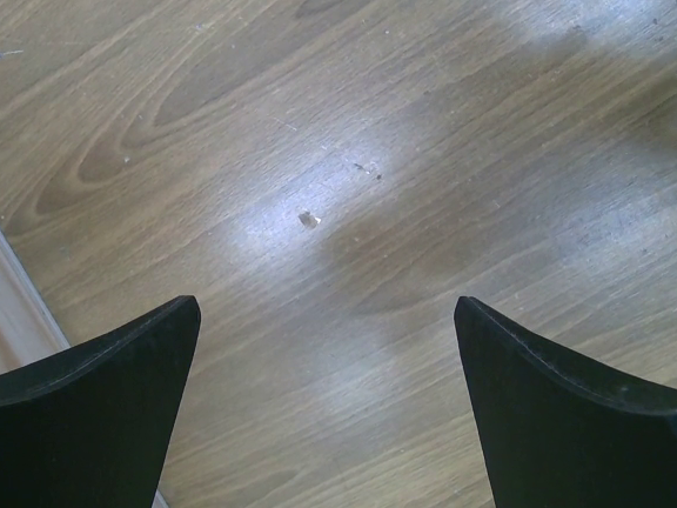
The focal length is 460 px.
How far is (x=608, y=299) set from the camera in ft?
0.76

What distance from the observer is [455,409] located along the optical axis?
253 mm

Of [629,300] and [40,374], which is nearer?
[40,374]

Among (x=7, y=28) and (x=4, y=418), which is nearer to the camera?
(x=4, y=418)

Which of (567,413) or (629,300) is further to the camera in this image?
(629,300)

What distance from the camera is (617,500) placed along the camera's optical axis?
0.210 ft

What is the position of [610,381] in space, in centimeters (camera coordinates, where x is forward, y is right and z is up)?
(7.9, 4.8, -2.2)

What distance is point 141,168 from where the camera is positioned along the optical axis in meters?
0.26

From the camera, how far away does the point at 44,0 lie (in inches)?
9.83

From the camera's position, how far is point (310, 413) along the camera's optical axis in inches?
10.51

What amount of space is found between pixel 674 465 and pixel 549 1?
22.3 cm

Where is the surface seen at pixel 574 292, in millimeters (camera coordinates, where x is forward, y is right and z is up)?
(233, 121, -20)

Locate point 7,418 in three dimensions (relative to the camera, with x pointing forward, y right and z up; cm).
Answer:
(6.8, -4.8, -2.4)

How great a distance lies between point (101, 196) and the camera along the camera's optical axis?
26.4 cm

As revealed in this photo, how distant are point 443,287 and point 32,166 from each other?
0.24 m

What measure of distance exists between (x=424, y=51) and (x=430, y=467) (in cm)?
22.5

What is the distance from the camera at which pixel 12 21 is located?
254 millimetres

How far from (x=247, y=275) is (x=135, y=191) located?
0.08 metres

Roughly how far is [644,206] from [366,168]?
0.14 meters

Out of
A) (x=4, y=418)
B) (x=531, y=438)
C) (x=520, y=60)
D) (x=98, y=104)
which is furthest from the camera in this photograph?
(x=98, y=104)

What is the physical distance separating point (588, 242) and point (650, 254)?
1.20 inches

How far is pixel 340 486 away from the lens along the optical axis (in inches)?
10.71

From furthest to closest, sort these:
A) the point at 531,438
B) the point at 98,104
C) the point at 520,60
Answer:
the point at 98,104 → the point at 520,60 → the point at 531,438
